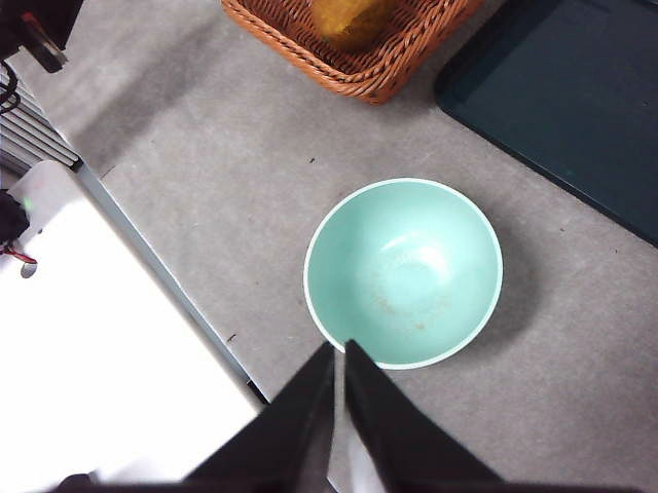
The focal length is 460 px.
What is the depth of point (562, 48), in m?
0.352
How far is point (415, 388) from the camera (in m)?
0.306
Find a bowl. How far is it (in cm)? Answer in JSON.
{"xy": [403, 270], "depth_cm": 33.1}
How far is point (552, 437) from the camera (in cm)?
27.4
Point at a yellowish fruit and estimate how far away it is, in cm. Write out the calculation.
Position in the image: (350, 17)
Edge pixels: (314, 25), (385, 25)
Apparent span = 385 - 314 = 71 px
True span ≈ 5.9 cm
Distance = focal length · true span / apparent span = 460 · 5.9 / 71 = 38.2 cm
